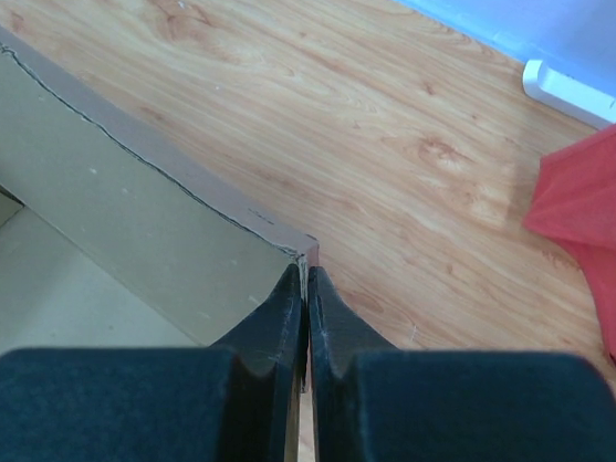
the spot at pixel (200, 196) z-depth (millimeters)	179
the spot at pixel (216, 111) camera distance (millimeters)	432
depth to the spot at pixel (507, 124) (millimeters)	453
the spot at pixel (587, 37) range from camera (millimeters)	434
